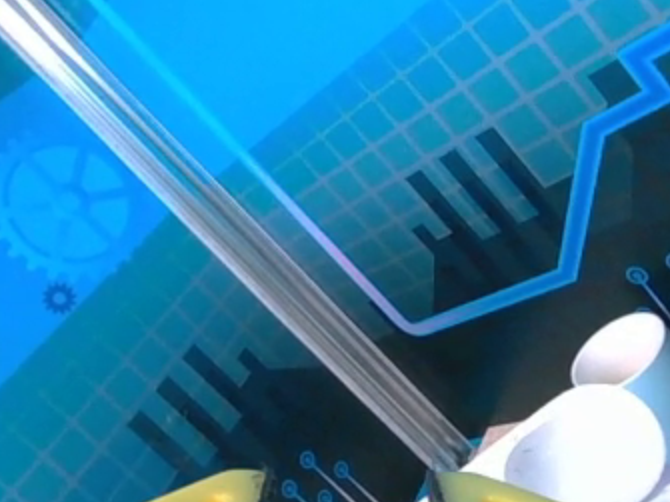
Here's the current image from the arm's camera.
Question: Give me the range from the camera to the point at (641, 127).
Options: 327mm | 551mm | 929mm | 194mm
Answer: 551mm

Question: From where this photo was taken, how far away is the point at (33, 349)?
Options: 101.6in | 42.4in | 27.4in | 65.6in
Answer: 27.4in

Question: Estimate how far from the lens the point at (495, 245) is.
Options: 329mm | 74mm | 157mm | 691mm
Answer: 691mm

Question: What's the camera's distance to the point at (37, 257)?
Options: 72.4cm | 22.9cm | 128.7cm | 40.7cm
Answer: 72.4cm

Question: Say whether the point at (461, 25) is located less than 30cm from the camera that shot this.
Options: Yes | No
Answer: No

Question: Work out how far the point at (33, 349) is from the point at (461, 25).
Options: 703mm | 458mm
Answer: 458mm

